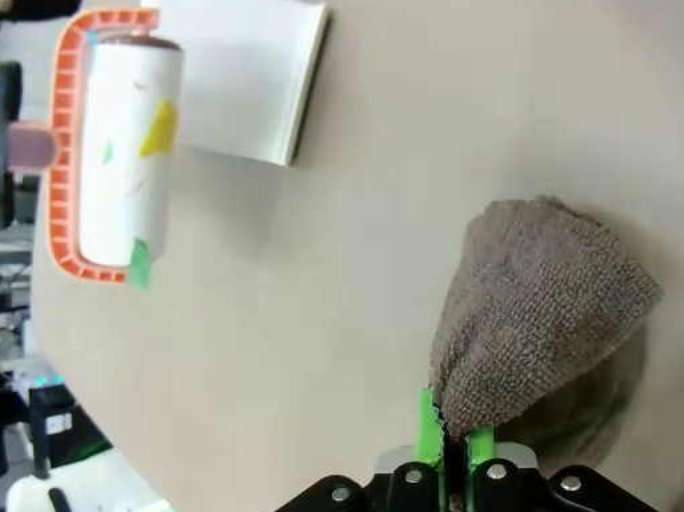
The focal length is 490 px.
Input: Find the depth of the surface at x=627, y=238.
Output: 7.6 inches
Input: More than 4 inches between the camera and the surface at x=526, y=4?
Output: Yes
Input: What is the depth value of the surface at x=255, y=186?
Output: 12.9 inches
